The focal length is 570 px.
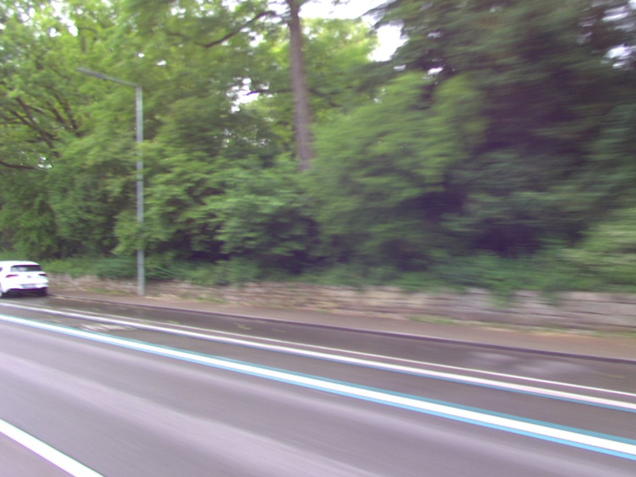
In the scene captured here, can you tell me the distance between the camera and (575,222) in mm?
12205

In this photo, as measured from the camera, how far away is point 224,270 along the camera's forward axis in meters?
20.1

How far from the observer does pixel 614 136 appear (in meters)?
11.2

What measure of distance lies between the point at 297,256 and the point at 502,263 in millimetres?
7770

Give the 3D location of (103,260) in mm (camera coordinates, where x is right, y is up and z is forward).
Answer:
(-10157, -1037, 28542)

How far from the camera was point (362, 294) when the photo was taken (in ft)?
50.3

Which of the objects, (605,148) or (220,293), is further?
(220,293)

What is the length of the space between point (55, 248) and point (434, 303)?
26.3 m

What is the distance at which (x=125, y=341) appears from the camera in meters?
11.8

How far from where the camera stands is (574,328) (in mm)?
10989

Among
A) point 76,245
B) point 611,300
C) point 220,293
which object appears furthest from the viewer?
point 76,245

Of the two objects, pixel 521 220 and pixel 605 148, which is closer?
pixel 605 148

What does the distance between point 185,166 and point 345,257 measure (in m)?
6.53

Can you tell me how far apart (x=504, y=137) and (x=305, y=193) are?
5807 mm

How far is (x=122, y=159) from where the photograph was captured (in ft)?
78.1

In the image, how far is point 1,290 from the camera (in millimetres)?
24157

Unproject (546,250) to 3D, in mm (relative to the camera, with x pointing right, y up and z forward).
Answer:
(5344, -267, 12963)

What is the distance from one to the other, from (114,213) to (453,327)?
19.0 metres

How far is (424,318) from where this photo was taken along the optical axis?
13.8 m

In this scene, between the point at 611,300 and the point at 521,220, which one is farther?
the point at 521,220

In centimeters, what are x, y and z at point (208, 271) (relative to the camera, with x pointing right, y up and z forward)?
(-388, -115, 2116)

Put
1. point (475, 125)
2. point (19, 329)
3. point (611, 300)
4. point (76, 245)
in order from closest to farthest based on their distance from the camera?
point (611, 300), point (475, 125), point (19, 329), point (76, 245)

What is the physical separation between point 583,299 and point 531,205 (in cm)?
238
